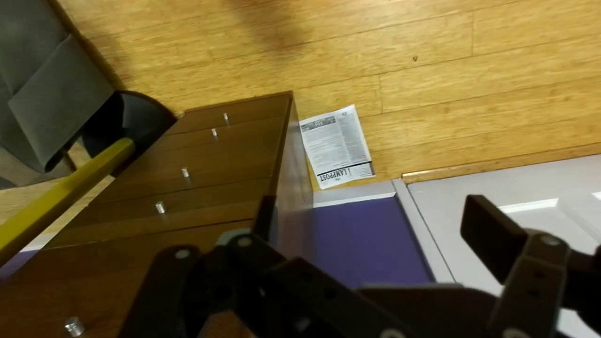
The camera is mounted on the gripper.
Comparing the paper newsletter at (x=337, y=147) with pixel (x=456, y=29), the nearer to the camera is pixel (x=456, y=29).
In terms of distance to the camera, between pixel (x=262, y=163) and pixel (x=387, y=189) the larger belongs to pixel (x=387, y=189).
The distance between the camera and pixel (x=327, y=147) comes out to one hundred twenty-five centimetres.
Measured from the camera, pixel (x=414, y=180) is one hundred thirty-one centimetres away.
